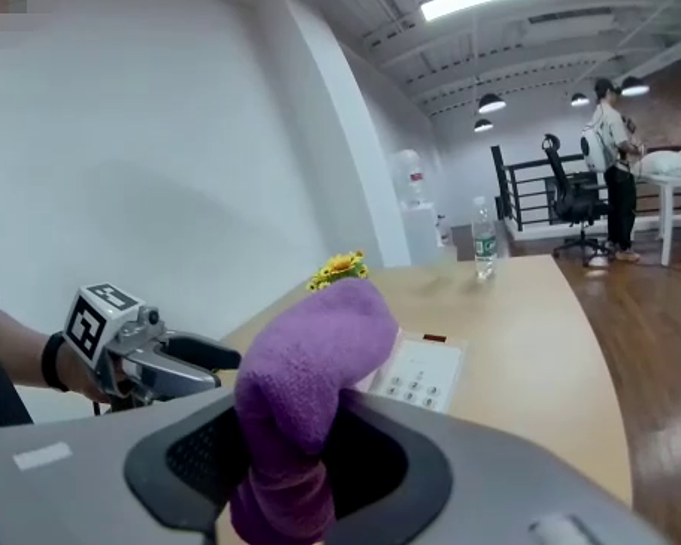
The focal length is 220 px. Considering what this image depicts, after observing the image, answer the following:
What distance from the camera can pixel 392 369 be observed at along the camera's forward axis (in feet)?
1.178

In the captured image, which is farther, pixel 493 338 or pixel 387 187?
pixel 387 187

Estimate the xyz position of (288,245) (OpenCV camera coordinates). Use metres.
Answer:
(-0.249, -0.134, 1.079)

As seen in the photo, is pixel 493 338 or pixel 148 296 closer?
pixel 493 338

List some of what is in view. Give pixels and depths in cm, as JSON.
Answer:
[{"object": "purple cloth", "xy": [302, 394], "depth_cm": 7.4}, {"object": "white desk telephone", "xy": [417, 369], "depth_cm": 34.2}]

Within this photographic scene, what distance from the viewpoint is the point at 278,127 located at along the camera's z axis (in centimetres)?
108.2

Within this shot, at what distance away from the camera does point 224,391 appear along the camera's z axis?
81 mm

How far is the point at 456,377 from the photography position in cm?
30.7

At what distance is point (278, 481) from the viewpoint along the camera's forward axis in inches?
3.02

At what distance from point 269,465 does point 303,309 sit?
71mm

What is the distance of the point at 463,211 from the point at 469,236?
1602 millimetres

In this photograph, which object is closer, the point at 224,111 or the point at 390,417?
the point at 390,417

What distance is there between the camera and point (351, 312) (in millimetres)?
101

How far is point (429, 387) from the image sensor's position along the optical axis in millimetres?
308

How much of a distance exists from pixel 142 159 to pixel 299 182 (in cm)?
78.1

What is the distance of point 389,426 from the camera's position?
68mm

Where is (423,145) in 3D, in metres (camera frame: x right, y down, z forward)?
(1.700, -2.472, 4.156)

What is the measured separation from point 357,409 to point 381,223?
4.538 ft
